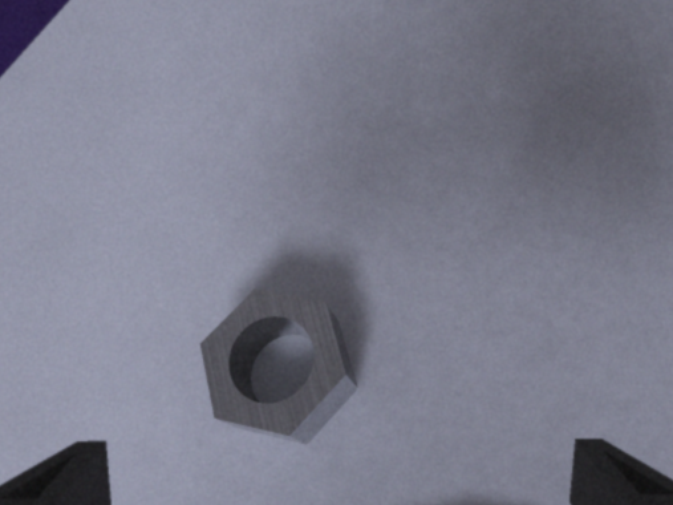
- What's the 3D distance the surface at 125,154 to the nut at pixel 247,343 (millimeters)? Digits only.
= 96
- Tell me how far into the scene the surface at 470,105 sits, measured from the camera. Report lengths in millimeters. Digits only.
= 234
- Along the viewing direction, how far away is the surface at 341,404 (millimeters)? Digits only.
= 201
